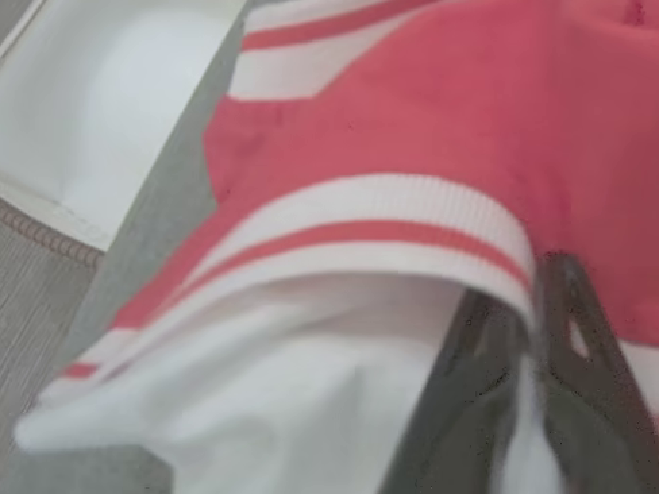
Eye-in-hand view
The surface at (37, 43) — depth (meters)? 0.545 meters.
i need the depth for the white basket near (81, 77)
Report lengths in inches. 21.6 inches.
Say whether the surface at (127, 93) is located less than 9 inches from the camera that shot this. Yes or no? No.
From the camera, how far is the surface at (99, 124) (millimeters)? 538 millimeters.
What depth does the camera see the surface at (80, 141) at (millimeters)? 533 millimeters.
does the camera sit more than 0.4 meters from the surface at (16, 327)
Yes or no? Yes.
